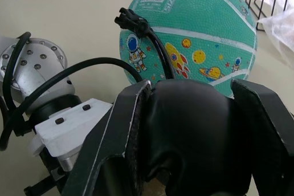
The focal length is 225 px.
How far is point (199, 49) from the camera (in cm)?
21.4
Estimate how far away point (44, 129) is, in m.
0.15
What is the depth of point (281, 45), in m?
0.48
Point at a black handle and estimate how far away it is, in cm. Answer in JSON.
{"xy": [191, 143], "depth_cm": 6.7}
